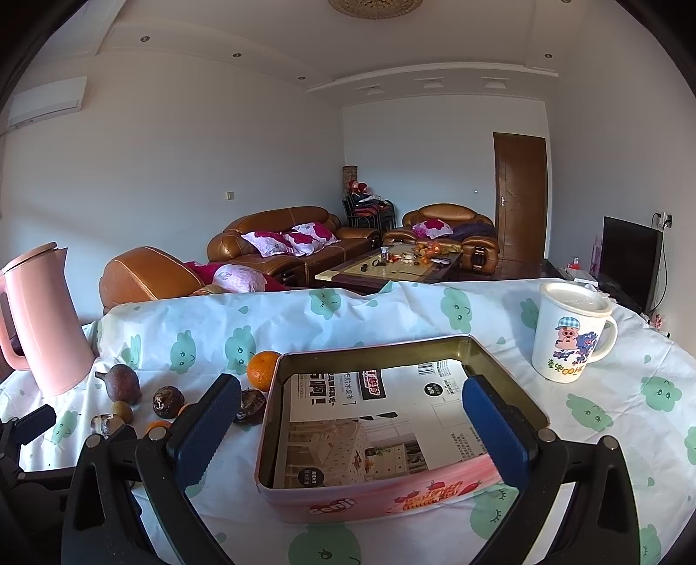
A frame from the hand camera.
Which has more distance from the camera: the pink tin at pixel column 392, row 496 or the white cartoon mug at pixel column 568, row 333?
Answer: the white cartoon mug
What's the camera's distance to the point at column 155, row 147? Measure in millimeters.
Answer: approximately 1652 mm
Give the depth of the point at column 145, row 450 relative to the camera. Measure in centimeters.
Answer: approximately 5.0 cm
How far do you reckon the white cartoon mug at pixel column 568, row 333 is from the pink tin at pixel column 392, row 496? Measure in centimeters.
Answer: approximately 23.2 cm
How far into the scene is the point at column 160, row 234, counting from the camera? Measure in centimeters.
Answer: approximately 193.6 cm
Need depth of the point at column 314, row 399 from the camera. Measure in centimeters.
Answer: approximately 24.6 cm
